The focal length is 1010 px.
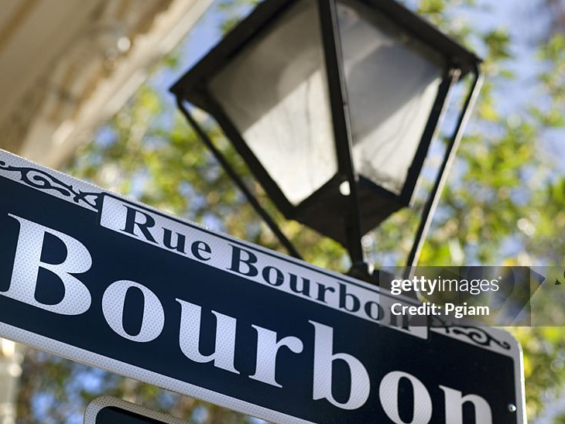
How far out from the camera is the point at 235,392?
1.68 meters

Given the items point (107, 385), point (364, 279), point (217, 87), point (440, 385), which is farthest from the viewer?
point (107, 385)

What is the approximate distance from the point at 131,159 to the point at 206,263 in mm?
7081

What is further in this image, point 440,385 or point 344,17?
point 344,17

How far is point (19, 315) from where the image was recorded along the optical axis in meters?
1.53

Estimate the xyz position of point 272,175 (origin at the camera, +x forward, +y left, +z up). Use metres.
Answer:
(2.71, 0.03, 0.10)

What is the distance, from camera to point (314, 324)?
6.03 ft

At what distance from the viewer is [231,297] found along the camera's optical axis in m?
1.79

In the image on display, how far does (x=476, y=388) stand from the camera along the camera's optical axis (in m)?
1.98

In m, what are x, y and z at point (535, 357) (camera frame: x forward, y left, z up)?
(6.00, -1.51, -0.87)

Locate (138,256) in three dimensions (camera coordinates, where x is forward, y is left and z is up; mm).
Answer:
(1737, 248, -77)

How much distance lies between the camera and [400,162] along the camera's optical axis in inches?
103

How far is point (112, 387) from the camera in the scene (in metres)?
7.93

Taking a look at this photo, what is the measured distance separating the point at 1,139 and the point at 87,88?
1051 millimetres

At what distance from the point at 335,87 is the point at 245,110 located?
0.39 metres

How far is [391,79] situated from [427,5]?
12.9 feet

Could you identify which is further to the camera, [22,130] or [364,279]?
[22,130]

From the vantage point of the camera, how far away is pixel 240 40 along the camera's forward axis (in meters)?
2.73

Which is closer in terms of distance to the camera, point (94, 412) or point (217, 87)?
point (94, 412)

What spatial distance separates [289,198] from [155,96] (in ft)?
22.9

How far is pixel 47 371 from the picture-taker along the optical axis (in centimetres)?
927

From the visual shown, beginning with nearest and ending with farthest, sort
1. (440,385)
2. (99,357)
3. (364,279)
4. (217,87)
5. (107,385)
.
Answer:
(99,357) → (440,385) → (364,279) → (217,87) → (107,385)

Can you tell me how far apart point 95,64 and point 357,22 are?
3526mm
